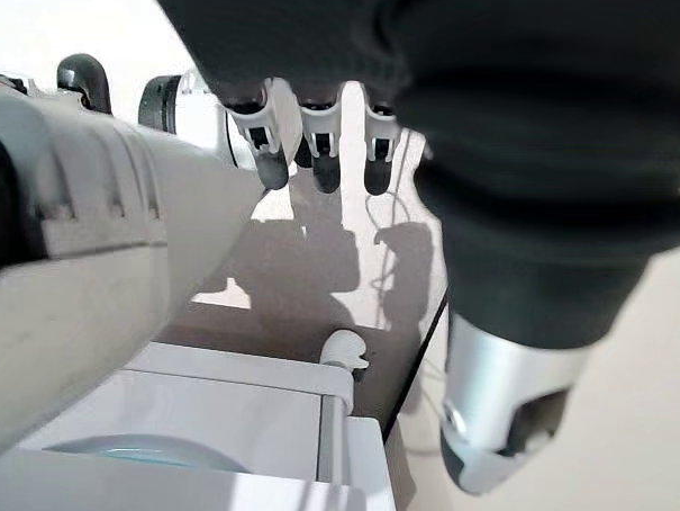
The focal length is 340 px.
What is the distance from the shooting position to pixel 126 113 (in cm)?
64.4

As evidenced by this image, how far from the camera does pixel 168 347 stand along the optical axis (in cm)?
68.6

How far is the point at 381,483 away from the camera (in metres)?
0.521

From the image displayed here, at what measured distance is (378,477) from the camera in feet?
1.730

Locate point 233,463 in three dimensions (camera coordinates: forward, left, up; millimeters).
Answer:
(474, 153, -297)

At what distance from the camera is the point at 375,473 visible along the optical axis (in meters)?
0.535

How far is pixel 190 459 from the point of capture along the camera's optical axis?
46.8cm

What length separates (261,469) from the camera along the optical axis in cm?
47.1

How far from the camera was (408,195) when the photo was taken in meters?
0.693

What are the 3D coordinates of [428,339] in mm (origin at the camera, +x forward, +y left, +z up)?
(785, -205, -194)

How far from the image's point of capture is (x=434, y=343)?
0.782m
